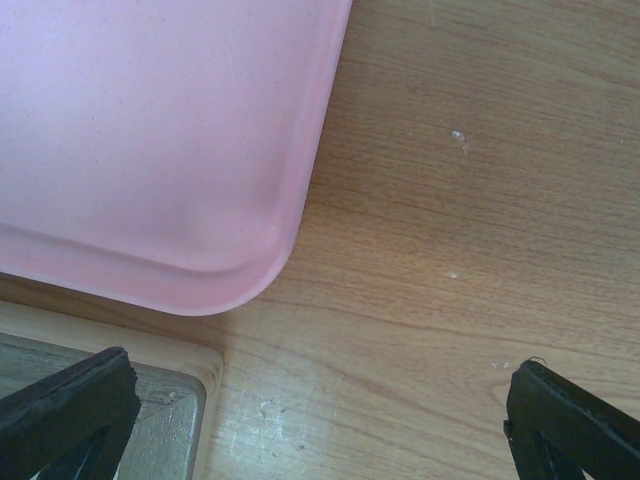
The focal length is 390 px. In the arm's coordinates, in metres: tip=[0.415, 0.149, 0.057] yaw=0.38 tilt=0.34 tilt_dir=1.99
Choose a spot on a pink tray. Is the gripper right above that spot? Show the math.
Pink tray: pixel (161, 120)
Going straight down, the gripper lands at: (327, 320)
Gap right in the picture ≈ -0.056 m
Gap up in the picture ≈ 0.068 m
Picture right, in the arm's axes = (cos(yaw), sin(yaw)) = (cos(0.38), sin(0.38)) = (0.929, 0.371)
Picture up, in the arm's axes = (-sin(yaw), cos(yaw)) = (-0.371, 0.929)
Move = gap right × picture right + gap up × picture up = -0.056 × (0.929, 0.371) + 0.068 × (-0.371, 0.929) = (-0.077, 0.042) m
New position = tip + move = (0.415, 0.149) + (-0.077, 0.042) = (0.338, 0.191) m
Length of the move = √((-0.077)² + 0.042²) = 0.088 m
Lined up (within 0.02 m)? 0.088 ≥ 0.02, so no
